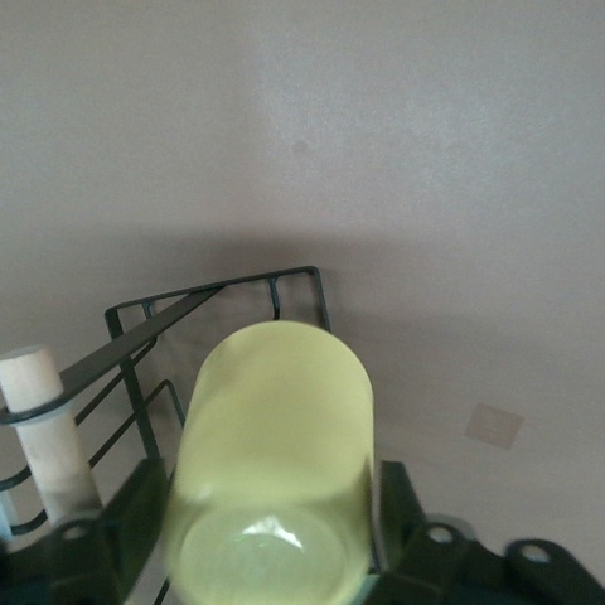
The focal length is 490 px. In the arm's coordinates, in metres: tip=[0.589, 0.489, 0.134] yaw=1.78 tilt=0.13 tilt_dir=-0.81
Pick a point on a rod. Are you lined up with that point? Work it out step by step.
Rod: at (58, 459)
Spot straight below the gripper: (276, 482)
Offset right in the picture: about -0.051 m
Offset up in the picture: about 0.025 m
Picture right, in the arm's axes = (cos(yaw), sin(yaw)) = (cos(1.78), sin(1.78)) = (-0.208, 0.978)
Picture up, in the arm's axes = (-sin(yaw), cos(yaw)) = (-0.978, -0.208)
Move = offset right * picture right + offset up * picture up = -0.051 * (-0.208, 0.978) + 0.025 * (-0.978, -0.208) = (-0.014, -0.055) m
New position = tip + move = (0.589, 0.489) + (-0.014, -0.055) = (0.575, 0.434) m
Distance to move = sqrt((-0.014)^2 + (-0.055)^2) = 0.057 m
Lined up (within 0.02 m)? 0.057 >= 0.02, so no
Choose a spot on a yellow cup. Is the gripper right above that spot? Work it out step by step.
Yellow cup: at (272, 416)
Spot straight below the gripper: (276, 482)
Offset right in the picture: about 0.001 m
Offset up in the picture: about 0.026 m
Picture right, in the arm's axes = (cos(yaw), sin(yaw)) = (cos(1.78), sin(1.78)) = (-0.208, 0.978)
Picture up, in the arm's axes = (-sin(yaw), cos(yaw)) = (-0.978, -0.208)
Move = offset right * picture right + offset up * picture up = 0.001 * (-0.208, 0.978) + 0.026 * (-0.978, -0.208) = (-0.026, -0.004) m
New position = tip + move = (0.589, 0.489) + (-0.026, -0.004) = (0.563, 0.485) m
Distance to move = sqrt((-0.026)^2 + (-0.004)^2) = 0.026 m
Lined up (within 0.02 m)? 0.026 >= 0.02, so no
